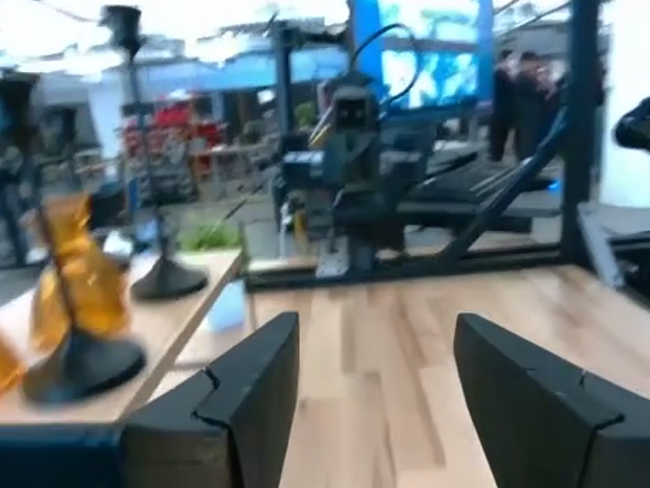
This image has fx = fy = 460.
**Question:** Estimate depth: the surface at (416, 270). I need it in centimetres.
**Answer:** ~61.5 cm

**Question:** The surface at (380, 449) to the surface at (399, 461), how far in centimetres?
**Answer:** ~1.8 cm

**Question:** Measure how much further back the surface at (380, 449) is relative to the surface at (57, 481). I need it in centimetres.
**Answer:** ~29.8 cm

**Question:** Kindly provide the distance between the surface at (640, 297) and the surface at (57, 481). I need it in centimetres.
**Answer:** ~60.5 cm

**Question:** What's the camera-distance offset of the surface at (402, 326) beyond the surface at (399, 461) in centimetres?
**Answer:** ~16.8 cm

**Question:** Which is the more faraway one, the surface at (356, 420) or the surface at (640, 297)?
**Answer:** the surface at (640, 297)

